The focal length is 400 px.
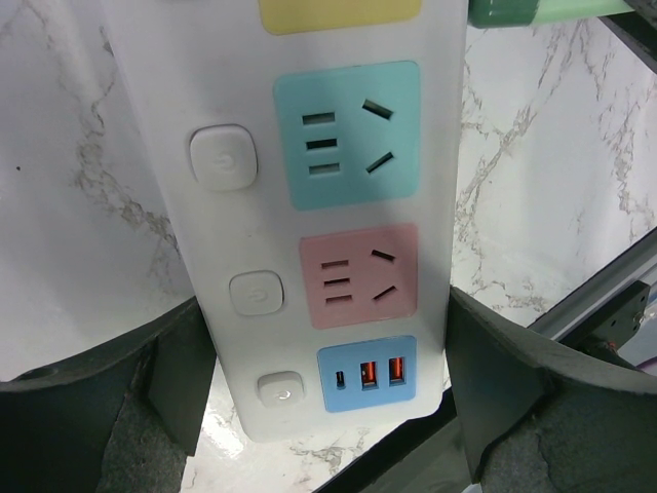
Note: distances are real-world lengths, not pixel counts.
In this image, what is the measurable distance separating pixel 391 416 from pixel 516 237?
0.450ft

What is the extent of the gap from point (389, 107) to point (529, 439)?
7.8 centimetres

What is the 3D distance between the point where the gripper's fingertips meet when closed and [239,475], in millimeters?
122

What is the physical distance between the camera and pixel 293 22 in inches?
3.19

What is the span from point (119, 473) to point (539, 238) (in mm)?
244

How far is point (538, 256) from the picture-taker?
25.6 centimetres

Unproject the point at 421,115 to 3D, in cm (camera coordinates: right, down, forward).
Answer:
(2.0, -3.1, 9.5)

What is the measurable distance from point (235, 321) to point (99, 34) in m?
0.085

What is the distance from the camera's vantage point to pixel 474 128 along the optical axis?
0.181m

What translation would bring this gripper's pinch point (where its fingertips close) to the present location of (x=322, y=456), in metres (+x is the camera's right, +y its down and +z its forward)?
(-0.005, 0.104, 0.086)

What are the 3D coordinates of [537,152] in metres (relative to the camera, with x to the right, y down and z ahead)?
(0.107, -0.050, 0.210)

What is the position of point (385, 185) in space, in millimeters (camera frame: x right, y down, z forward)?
(13, -16, 103)

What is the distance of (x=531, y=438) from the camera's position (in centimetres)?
8.2

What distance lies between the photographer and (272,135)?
9.3cm

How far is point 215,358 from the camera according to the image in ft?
0.457

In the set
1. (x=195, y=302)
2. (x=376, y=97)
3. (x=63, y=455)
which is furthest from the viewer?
(x=195, y=302)

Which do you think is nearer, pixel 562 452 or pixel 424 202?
pixel 562 452

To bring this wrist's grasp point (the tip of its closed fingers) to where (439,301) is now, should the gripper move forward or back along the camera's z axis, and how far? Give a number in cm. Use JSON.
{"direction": "back", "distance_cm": 2.3}

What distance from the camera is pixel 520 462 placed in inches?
3.39

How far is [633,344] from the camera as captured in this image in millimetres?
417

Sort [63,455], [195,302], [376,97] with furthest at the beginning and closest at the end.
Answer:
[195,302], [376,97], [63,455]

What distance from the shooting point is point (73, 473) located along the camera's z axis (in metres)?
0.068

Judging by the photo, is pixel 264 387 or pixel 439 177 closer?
pixel 439 177

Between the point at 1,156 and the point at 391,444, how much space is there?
26.5cm

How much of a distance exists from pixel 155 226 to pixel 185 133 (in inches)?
1.98

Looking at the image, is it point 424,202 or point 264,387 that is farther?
point 264,387

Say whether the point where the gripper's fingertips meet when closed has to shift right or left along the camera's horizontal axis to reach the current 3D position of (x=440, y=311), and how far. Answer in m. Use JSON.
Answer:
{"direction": "right", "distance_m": 0.036}
